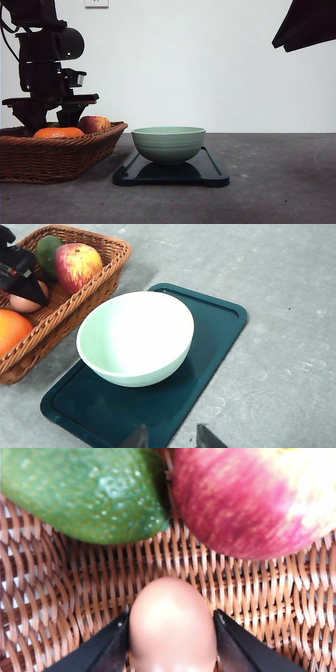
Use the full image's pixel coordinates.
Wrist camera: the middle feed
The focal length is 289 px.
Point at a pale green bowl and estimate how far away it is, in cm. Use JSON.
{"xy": [135, 337], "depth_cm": 37.1}
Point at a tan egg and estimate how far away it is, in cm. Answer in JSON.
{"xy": [20, 304], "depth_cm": 41.9}
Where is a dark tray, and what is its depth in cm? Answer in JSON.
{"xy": [217, 334], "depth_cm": 39.2}
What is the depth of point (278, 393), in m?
0.333
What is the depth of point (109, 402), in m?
0.344
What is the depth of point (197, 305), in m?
0.432
